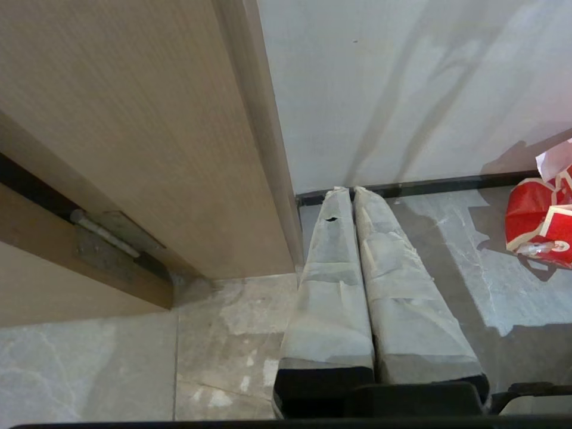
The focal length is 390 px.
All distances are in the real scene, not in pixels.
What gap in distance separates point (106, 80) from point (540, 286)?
0.81 meters

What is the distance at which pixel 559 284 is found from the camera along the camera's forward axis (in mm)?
731

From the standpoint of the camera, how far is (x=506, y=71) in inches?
20.09

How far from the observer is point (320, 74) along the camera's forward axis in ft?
1.65

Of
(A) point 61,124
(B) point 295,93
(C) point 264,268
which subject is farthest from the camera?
(C) point 264,268

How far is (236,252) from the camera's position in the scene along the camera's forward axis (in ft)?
2.12

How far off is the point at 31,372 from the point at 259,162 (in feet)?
2.29

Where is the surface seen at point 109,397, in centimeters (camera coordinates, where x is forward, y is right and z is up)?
(73.0, -32.1, -33.5)

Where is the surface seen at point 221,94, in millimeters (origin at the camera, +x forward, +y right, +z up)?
(291, -47, 88)

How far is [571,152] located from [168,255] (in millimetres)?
687

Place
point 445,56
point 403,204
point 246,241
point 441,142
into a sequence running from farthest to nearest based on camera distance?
point 403,204 > point 441,142 > point 246,241 > point 445,56

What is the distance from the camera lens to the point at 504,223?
785 mm

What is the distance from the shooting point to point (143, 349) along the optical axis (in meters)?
0.75

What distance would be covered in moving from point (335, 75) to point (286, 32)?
9.5cm

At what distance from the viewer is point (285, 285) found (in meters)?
0.78

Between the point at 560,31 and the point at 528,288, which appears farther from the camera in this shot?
the point at 528,288

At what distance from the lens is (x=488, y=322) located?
0.72 m

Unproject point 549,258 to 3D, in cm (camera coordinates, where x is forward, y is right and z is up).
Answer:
(63.8, 45.9, -7.6)

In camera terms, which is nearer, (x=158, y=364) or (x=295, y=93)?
(x=295, y=93)

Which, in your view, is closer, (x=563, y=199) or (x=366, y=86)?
(x=366, y=86)

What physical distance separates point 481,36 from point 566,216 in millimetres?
324

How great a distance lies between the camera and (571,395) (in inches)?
17.64

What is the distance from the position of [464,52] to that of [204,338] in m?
0.64
